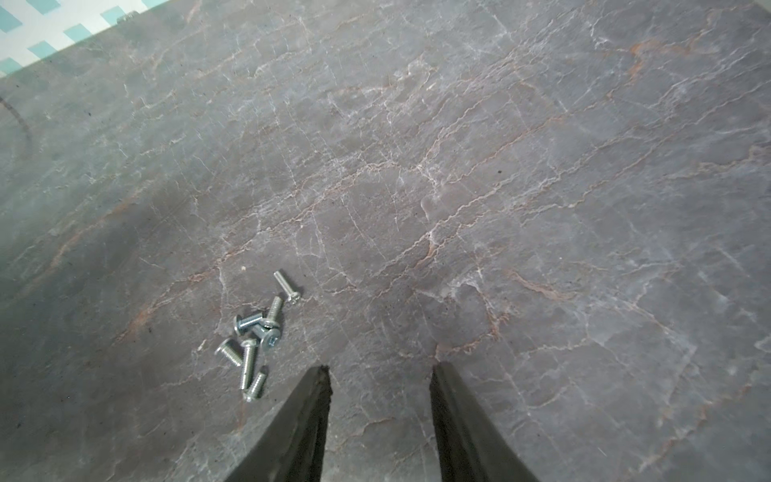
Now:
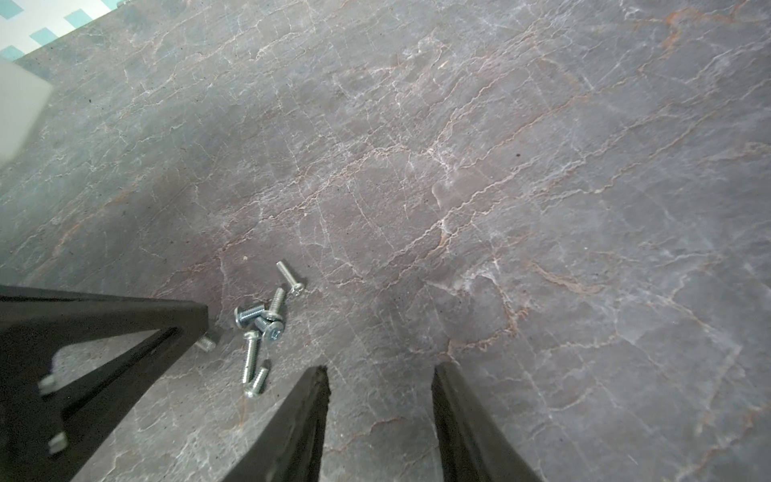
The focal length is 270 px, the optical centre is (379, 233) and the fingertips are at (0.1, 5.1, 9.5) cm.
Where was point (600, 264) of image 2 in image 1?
[573, 273]
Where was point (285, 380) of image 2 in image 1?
[282, 384]
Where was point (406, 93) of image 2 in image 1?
[397, 112]
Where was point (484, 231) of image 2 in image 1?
[468, 242]
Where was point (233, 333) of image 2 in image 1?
[232, 341]
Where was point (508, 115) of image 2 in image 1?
[491, 134]
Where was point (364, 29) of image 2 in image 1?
[357, 51]
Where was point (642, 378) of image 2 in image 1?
[610, 376]
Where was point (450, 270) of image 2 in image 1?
[438, 279]
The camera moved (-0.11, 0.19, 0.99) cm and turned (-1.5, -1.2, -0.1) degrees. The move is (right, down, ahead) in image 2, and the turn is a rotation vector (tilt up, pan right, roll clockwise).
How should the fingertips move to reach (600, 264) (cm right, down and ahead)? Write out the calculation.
Match in image 1: (573, 273)
Lens distortion: small
Without the rotation = (573, 273) rotated by (1.5, 1.2, 0.1) degrees = (581, 267)
Disparity in x = 581 - 600 = -19 px
Pixels from centre = 581 - 379 = 202 px
Depth = (focal length * move right - pixels from centre * move ahead) / disparity = (270 * (-0.11) - 202 * 0.99) / (-19) = (-29.7 - 199.98) / (-19) = -229.68 / (-19) = 12.1 cm
Right of the camera = (x - centre x) * depth / focal length = (600 - 379) * 12.1 / 270 = 9.9 cm
Down from the camera = (y - centre y) * depth / focal length = (264 - 233) * 12.1 / 270 = 1.4 cm
Offset = (right, down, depth) - fingertips = (9.9, 1.4, 12.1) - (0.1, 5.1, 9.5) = (9.8, -3.7, 2.6) cm
Would closing now pinch that exact spot? no
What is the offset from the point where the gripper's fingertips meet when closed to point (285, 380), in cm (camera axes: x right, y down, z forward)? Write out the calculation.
Match in image 1: (282, 384)
Lens distortion: small
Without the rotation = (282, 384) rotated by (1.5, 1.2, 0.1) degrees = (289, 374)
Disparity in y = 374 - 380 = -6 px, too small to triangulate
Estimated depth ≈ 13.8 cm
Right of the camera ≈ -4.8 cm
Down from the camera ≈ 7.0 cm
Offset = (right, down, depth) - fingertips = (-4.8, 7.0, 13.8) - (0.1, 5.1, 9.5) = (-4.9, 1.9, 4.3) cm
Would closing now pinch that exact spot? no
